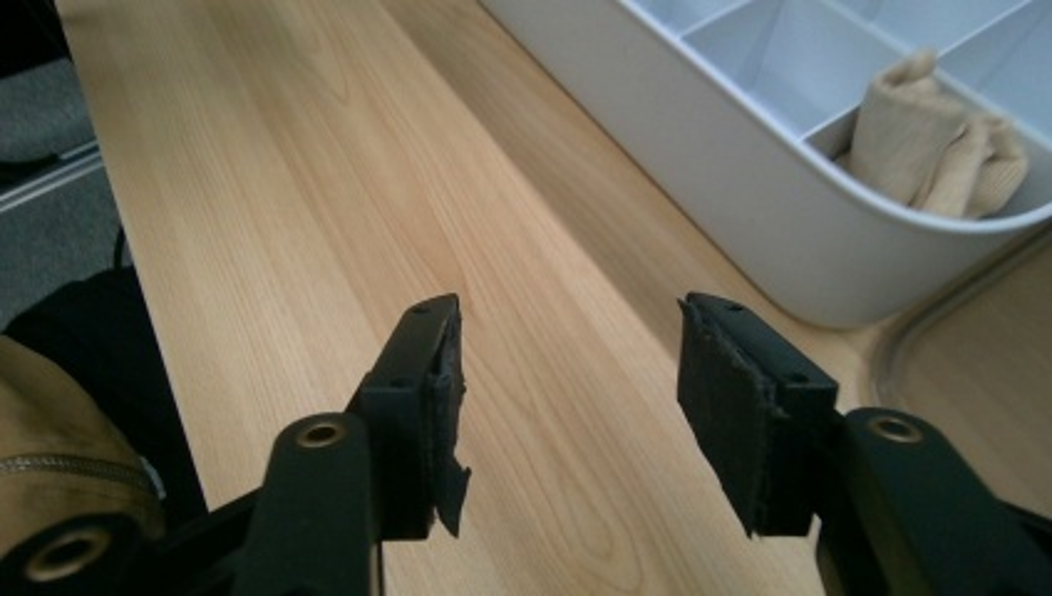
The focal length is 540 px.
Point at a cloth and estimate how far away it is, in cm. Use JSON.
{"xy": [936, 155], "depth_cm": 16.4}
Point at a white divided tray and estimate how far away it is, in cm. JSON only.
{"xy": [720, 83], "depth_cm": 15.7}
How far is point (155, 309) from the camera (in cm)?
23.8
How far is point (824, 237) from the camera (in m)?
0.16
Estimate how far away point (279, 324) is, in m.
0.23
